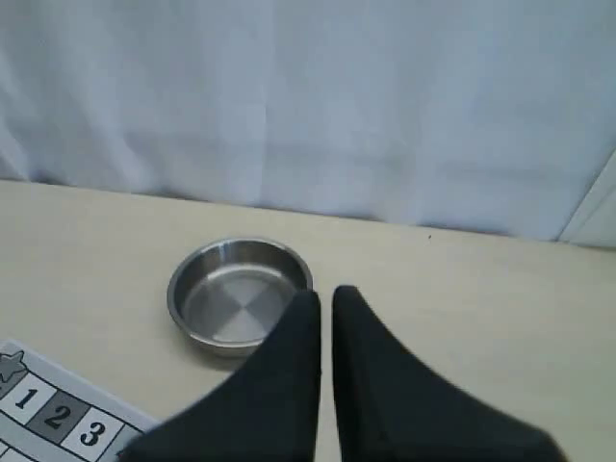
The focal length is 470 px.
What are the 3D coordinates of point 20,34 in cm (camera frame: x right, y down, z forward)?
(-39.4, -24.5, 65.7)

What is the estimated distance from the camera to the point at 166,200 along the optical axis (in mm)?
798

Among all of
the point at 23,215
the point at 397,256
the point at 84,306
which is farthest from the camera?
the point at 23,215

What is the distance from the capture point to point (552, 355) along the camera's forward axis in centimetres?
58.2

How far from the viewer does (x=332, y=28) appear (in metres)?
0.58

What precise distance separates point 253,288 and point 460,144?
349mm

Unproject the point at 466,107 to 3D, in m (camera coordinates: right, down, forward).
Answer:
(0.208, -0.138, 0.625)

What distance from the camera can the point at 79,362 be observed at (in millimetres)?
551

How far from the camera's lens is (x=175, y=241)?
720 millimetres

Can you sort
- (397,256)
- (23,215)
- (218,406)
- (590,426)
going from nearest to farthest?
(218,406) < (590,426) < (397,256) < (23,215)

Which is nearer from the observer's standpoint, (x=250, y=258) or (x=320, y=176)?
(x=250, y=258)

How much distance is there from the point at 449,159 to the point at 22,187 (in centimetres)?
70.0

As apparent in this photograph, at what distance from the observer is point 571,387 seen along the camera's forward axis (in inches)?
21.62

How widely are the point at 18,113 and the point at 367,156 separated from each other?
54.6 centimetres

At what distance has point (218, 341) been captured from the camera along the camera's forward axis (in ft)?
1.74

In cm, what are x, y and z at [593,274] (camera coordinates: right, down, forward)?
(41.2, 8.9, 69.1)

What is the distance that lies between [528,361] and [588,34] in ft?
1.27

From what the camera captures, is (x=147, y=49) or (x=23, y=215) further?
(x=23, y=215)

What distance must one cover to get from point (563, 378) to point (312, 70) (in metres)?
0.48

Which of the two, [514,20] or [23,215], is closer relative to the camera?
[514,20]

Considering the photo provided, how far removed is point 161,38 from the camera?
24.77 inches

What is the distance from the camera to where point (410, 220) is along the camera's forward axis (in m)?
0.77

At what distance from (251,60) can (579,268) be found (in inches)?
21.83
